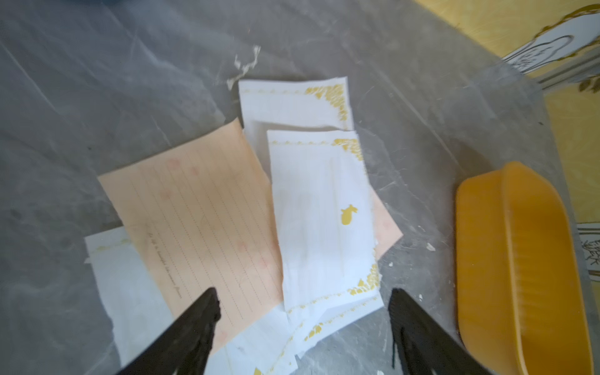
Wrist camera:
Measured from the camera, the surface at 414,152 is 286 millimetres away.
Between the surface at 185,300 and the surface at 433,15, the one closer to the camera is the surface at 185,300.
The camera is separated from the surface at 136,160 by 155 millimetres.
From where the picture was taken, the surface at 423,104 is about 317 millimetres away.
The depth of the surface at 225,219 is 167 millimetres.
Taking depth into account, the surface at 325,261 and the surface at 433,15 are 465 millimetres apart.
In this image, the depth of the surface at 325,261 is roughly 184 millimetres.
